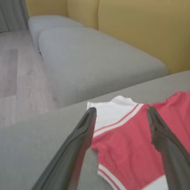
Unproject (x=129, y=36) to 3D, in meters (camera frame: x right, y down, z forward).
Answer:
(0.263, -0.455, 0.982)

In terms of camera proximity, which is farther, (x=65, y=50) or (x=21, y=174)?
(x=65, y=50)

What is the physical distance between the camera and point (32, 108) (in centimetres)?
92.0

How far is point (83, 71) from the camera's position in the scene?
560 millimetres

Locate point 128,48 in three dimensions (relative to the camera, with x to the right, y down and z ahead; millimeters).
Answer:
(205, -286, 778)

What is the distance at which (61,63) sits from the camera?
66.9cm

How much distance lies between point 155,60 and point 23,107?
0.88 metres

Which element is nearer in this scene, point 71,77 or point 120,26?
point 71,77

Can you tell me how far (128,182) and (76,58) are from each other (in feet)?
1.95

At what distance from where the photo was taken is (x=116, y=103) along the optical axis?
324mm

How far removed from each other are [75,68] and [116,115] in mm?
365

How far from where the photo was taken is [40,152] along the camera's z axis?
244 millimetres

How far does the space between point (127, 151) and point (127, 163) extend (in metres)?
0.02

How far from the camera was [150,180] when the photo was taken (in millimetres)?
174

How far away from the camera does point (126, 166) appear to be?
0.20m

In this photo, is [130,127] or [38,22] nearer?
[130,127]

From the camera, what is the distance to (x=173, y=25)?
61.9cm
